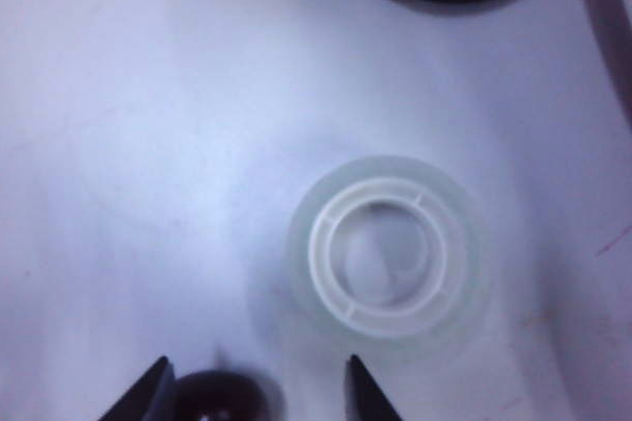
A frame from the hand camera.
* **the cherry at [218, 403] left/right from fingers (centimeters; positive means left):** 1.1
